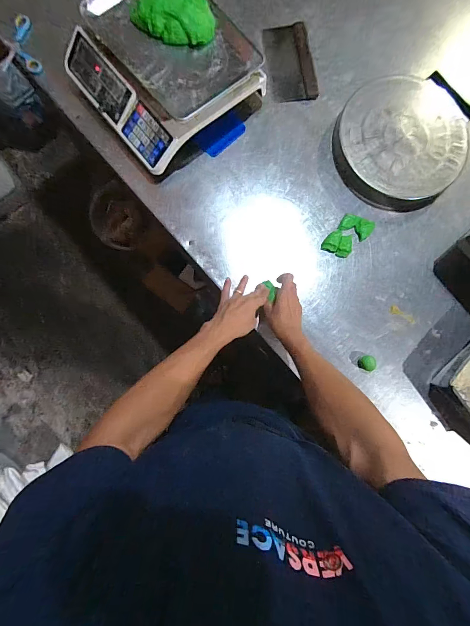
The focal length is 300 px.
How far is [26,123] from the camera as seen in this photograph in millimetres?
1321

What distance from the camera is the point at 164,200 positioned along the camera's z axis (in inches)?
27.88

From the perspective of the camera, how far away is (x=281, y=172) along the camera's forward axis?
728 mm

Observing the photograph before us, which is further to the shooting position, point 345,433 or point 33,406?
point 33,406

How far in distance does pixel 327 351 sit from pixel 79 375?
49.45 inches

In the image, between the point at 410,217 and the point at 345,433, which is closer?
the point at 345,433

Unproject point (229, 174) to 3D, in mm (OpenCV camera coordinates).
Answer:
(-12, -328, 719)

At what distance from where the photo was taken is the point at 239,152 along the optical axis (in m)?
0.730

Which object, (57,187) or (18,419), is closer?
(18,419)

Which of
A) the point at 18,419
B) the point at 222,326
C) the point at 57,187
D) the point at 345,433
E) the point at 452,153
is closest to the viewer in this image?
the point at 345,433

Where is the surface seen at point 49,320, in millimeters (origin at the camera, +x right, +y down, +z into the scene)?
(-898, 40, 1464)

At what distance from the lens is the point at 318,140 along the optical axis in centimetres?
73.9

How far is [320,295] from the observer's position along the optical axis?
2.286 ft

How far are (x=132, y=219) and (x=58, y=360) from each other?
754 millimetres

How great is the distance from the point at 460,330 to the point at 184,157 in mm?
746

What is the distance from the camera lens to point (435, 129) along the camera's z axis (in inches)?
28.09

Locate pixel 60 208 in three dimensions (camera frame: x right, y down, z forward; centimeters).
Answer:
(-85.7, -51.1, 150.6)

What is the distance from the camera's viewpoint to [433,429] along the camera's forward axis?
2.154 ft

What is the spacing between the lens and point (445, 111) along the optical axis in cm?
71.9

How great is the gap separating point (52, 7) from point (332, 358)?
1.069 meters

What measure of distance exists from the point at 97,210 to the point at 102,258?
0.798 feet

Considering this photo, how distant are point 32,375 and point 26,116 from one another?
3.688ft

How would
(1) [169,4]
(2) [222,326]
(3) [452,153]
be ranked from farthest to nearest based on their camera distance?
(3) [452,153] → (1) [169,4] → (2) [222,326]
